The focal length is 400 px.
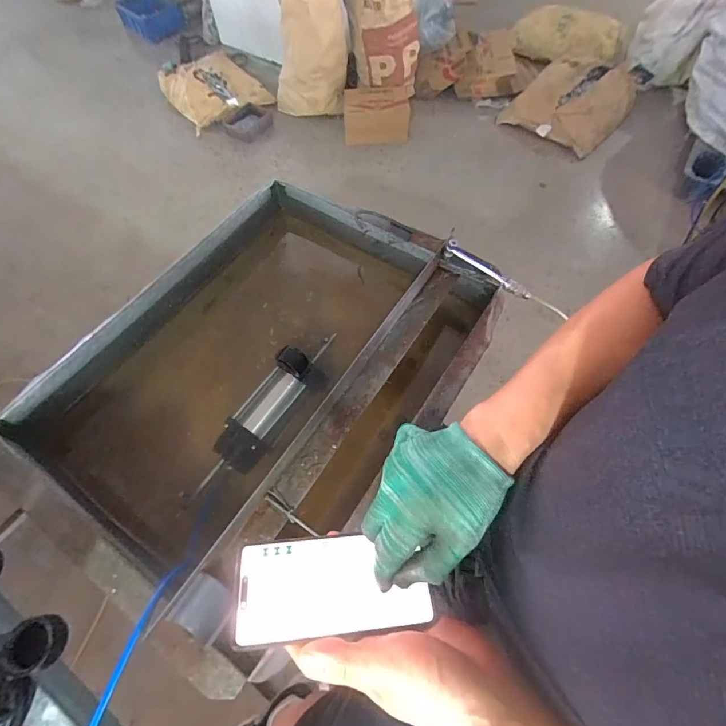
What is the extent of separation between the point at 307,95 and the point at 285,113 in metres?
0.20

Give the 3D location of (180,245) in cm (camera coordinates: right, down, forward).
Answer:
(-84.5, -54.3, 183.8)

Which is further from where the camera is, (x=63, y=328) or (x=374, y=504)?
(x=63, y=328)

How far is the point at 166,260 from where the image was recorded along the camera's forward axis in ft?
6.14

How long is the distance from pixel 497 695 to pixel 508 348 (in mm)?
1436

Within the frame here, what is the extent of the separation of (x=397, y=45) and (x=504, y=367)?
1840mm

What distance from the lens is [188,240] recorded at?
1.83 m

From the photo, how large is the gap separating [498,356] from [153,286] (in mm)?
1253

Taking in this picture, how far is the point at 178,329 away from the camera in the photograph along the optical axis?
0.89 metres

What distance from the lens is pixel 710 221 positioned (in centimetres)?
143.3

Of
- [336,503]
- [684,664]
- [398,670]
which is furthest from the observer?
[336,503]

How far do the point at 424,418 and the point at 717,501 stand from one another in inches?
17.63

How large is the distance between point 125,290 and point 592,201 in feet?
7.63

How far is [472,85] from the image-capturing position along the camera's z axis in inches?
91.05

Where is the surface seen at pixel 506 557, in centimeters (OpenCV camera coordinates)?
(10.8, 14.6, 30.8)

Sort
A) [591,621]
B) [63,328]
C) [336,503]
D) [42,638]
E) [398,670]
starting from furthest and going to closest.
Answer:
1. [63,328]
2. [336,503]
3. [42,638]
4. [398,670]
5. [591,621]

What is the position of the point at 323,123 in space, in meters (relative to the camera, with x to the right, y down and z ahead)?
(-0.234, -1.412, 2.317)

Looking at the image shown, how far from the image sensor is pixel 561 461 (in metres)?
0.30

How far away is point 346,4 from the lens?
2.04 metres

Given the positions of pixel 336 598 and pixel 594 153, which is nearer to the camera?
pixel 336 598

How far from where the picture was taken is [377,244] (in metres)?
0.86

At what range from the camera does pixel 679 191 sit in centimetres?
191.7

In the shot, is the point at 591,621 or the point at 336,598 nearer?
the point at 591,621
